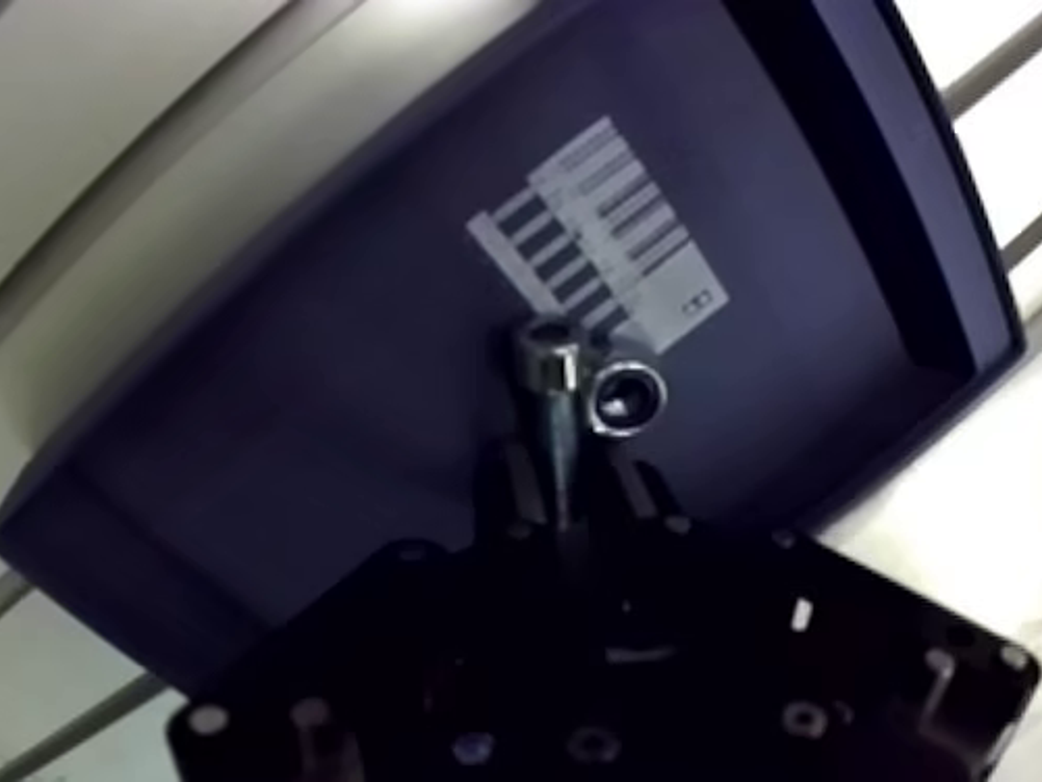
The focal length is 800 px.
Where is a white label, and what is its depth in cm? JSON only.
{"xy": [589, 242], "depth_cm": 15.8}
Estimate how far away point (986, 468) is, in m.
0.191
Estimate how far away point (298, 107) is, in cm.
14.7
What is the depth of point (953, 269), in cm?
14.3
